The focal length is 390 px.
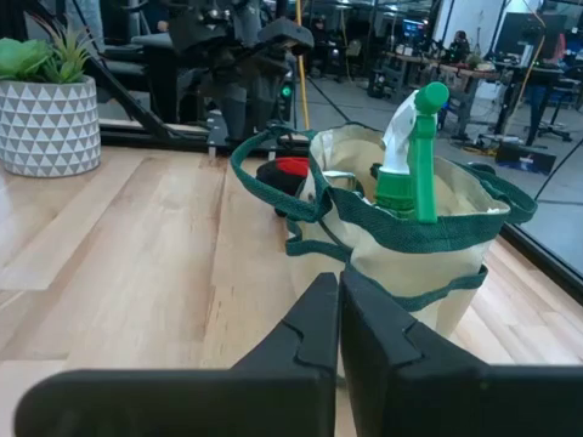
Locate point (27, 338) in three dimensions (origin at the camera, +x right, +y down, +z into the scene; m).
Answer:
(-0.196, 0.089, 0.296)

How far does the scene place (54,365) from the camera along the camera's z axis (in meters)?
0.28

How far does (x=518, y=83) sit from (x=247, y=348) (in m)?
4.81

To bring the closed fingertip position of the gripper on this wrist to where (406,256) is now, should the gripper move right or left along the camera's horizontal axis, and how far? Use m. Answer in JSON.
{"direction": "right", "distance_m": 0.051}

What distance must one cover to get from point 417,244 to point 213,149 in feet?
1.81

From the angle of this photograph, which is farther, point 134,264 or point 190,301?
point 134,264

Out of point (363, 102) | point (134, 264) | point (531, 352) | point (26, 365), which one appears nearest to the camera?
point (26, 365)

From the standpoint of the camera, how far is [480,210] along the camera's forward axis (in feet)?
0.81

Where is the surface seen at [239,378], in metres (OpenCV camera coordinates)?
(-0.004, 0.014, 0.034)

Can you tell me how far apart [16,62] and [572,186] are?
438.5cm

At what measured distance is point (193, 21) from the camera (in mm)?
403

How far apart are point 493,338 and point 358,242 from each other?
20.8cm

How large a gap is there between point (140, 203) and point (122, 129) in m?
0.29

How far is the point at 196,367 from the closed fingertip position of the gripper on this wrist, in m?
0.22

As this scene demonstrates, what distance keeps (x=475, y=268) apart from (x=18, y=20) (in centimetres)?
71.4

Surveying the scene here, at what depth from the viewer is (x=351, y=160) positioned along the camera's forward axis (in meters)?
0.39

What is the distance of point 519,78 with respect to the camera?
4.09 m

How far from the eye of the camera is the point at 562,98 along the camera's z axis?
5.18 meters

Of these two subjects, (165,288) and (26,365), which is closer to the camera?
(26,365)

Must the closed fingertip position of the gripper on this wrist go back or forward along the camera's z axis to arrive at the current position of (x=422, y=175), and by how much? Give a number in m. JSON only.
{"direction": "forward", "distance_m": 0.114}

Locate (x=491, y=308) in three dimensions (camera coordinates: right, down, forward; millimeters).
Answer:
(202, 91, 389)

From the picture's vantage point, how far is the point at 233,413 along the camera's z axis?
0.115 feet

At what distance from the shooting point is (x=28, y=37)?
0.61 meters

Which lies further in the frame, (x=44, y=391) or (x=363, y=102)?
(x=363, y=102)

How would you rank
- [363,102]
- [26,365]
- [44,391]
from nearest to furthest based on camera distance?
[44,391] < [26,365] < [363,102]

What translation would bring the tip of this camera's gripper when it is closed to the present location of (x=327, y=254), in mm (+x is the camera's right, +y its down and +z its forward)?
(10, 4, 148)

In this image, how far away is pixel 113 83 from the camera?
665mm
